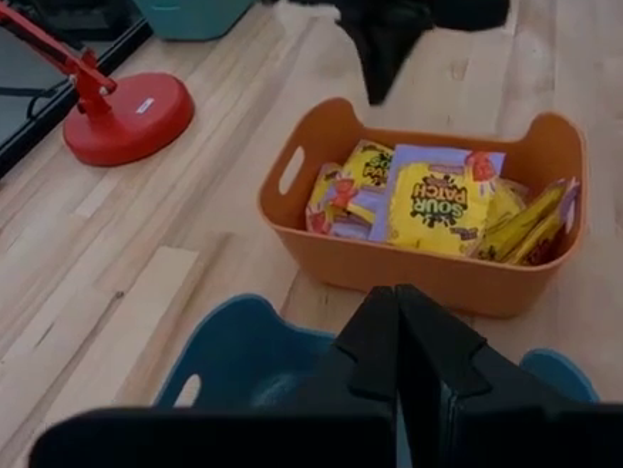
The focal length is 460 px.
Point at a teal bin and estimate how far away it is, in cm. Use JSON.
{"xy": [194, 4], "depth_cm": 61.8}
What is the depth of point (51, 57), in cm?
46.6
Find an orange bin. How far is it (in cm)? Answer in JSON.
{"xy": [494, 289], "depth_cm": 27.9}
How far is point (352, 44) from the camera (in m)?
0.59
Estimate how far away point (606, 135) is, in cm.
41.5
